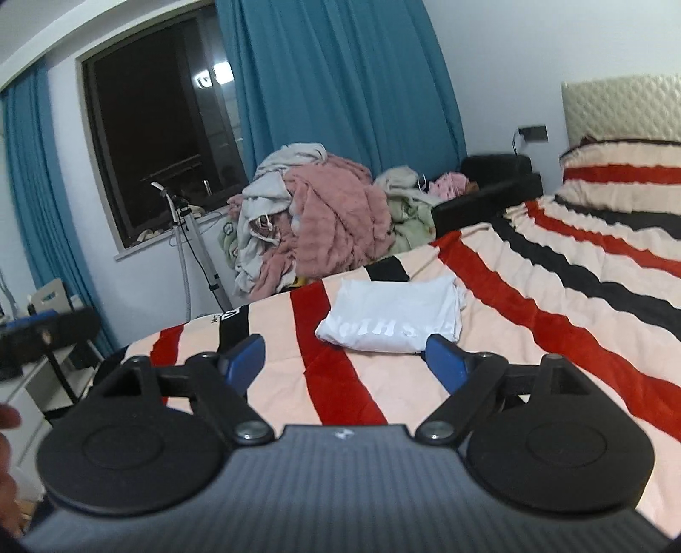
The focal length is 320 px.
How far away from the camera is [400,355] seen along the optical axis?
1.719 feet

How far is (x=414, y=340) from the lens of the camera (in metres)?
0.508

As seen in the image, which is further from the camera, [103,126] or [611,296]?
[103,126]

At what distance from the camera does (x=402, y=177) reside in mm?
1700

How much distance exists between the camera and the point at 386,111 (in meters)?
1.785

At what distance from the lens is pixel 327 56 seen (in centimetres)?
160.4

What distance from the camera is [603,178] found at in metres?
0.779

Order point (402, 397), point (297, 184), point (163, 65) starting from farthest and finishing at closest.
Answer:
point (163, 65)
point (297, 184)
point (402, 397)

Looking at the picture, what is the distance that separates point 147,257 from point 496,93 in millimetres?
2283

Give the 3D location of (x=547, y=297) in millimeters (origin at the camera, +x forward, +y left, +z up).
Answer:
(526, -394, -66)

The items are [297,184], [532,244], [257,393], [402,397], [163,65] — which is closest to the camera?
[402,397]

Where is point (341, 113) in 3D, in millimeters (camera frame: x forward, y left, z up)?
(1712, 27, 883)

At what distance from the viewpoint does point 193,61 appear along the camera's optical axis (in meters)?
1.526

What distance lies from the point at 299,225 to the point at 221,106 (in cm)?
104.5

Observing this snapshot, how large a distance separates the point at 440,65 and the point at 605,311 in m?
1.968

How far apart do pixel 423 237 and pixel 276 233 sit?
2.138 feet

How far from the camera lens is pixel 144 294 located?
169.5cm

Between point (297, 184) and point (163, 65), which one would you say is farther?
point (163, 65)

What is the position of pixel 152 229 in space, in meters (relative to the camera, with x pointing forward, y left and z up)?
(1.715, 1.220, 0.215)

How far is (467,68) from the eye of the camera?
1586mm

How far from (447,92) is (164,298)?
2276 mm

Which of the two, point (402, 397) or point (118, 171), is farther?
point (118, 171)

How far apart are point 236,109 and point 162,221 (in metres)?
0.828
